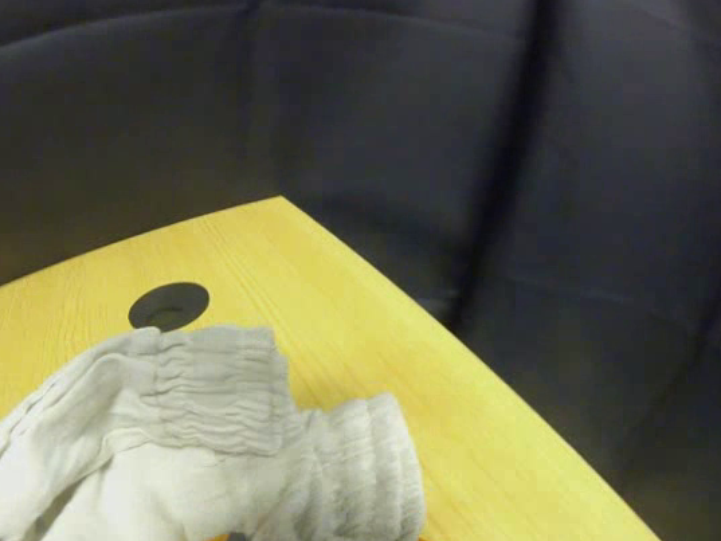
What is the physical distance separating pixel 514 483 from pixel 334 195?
32.5 cm

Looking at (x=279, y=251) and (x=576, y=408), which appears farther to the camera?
(x=576, y=408)

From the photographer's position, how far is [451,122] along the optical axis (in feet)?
1.213

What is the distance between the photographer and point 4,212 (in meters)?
0.252

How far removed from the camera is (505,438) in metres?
0.162

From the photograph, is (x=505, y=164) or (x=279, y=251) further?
(x=505, y=164)

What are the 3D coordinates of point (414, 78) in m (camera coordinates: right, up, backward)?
(0.051, 0.193, -0.343)

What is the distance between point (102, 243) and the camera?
0.327m

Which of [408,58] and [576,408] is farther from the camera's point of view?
[576,408]

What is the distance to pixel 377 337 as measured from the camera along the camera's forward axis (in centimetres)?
21.7

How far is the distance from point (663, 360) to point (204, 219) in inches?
18.00

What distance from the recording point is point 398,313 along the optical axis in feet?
0.778

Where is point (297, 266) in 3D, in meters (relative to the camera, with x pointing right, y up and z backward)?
(-0.040, 0.003, -0.279)

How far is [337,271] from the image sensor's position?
275mm

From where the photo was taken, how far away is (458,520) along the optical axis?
12.7 cm

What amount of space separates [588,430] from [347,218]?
14.88 inches

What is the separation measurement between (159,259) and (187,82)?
158 mm
